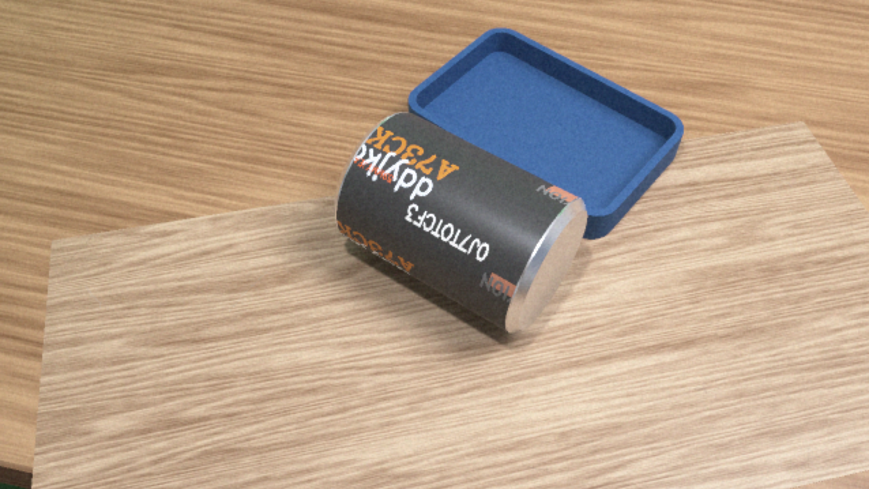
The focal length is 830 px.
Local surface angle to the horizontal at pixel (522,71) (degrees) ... 1
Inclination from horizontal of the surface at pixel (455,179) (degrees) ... 9
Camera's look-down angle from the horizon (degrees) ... 54
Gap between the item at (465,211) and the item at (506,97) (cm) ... 1.8
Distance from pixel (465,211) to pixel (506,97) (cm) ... 16.3
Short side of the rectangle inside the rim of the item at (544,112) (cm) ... 9.1
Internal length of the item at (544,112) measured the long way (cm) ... 13.6
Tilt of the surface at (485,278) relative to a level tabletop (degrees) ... 64
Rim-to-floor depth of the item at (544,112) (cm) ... 1.6
